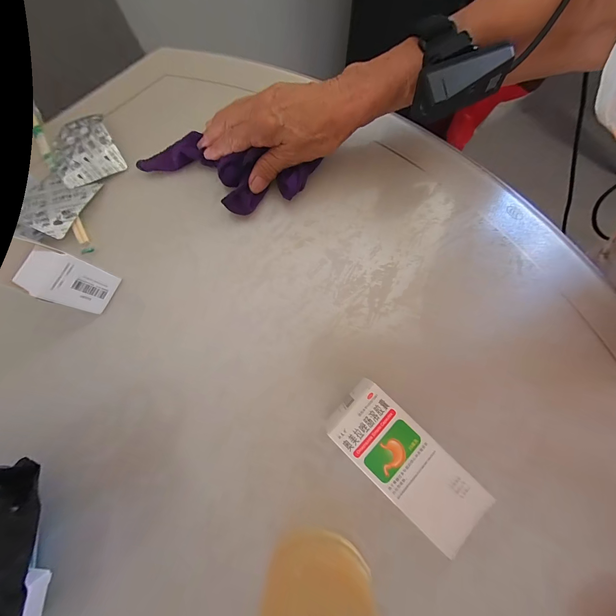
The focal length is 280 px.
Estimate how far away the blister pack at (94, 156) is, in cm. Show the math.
Edges: (52, 169), (115, 144)
Actual size ≈ 7.5 cm
Size in the image = √((115 − 52)² + (169 − 144)²) = 68 px
Depth = focal length × actual size / size in the image = 280 × 7.5 / 68 = 30.9 cm
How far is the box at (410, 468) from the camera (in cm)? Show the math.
Edges: (344, 401), (472, 530)
Actual size ≈ 14.3 cm
Size in the image = √((472 − 344)² + (530 − 401)²) = 182 px
Depth = focal length × actual size / size in the image = 280 × 14.3 / 182 = 22.0 cm
